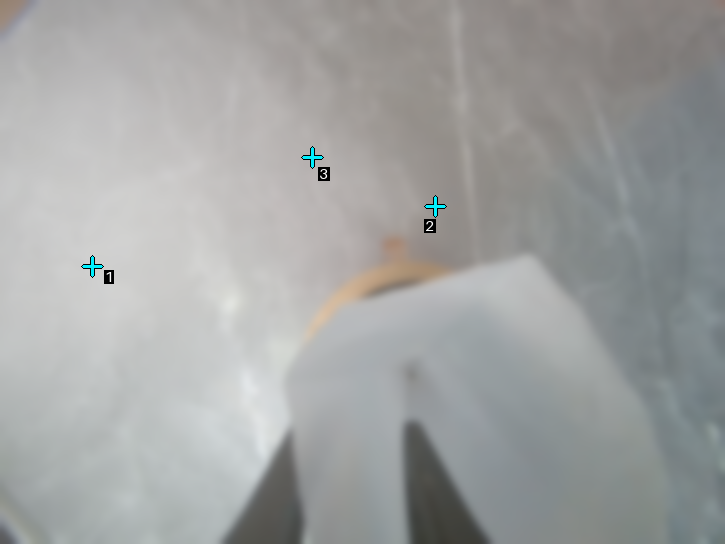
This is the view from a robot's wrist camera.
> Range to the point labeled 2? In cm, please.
roughly 26.4cm
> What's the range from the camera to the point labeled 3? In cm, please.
roughly 27.1cm
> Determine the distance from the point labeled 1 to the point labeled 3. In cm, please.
roughly 21.8cm
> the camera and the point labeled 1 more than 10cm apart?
yes
